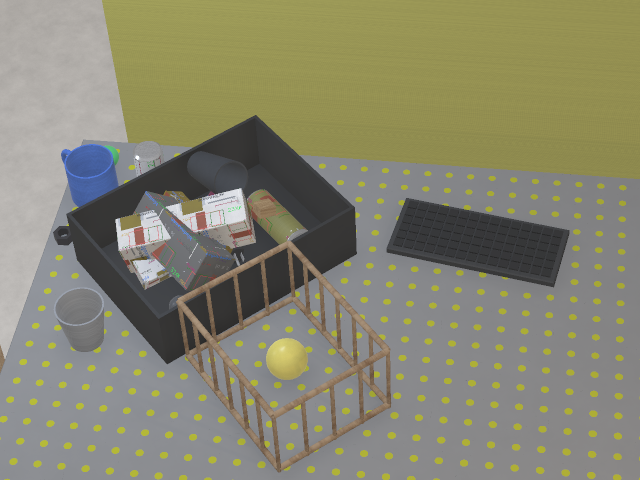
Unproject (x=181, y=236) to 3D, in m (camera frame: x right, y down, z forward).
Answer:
(-0.232, -0.006, 2.600)

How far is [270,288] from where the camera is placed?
104.52 inches

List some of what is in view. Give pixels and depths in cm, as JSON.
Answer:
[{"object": "box", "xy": [197, 215], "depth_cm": 263.0}, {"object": "ball", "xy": [286, 359], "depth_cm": 252.2}]

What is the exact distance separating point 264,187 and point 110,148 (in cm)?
30.1

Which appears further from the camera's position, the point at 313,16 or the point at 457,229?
the point at 313,16

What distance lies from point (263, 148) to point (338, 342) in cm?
46.1

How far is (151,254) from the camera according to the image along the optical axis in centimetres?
264.5

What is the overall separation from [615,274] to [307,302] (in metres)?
0.541

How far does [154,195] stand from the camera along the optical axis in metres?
2.678

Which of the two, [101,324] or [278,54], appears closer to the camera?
[101,324]

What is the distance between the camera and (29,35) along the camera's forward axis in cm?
458.6

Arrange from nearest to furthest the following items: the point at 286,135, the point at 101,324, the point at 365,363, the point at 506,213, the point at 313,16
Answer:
the point at 365,363, the point at 101,324, the point at 506,213, the point at 313,16, the point at 286,135

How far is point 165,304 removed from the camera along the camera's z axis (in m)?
2.689

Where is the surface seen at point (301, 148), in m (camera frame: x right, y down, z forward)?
(-0.039, -0.195, 3.300)

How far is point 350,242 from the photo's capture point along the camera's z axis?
2.720 meters

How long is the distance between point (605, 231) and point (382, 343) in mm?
564

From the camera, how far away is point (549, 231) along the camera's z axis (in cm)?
274.7

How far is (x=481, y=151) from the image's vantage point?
10.599 ft
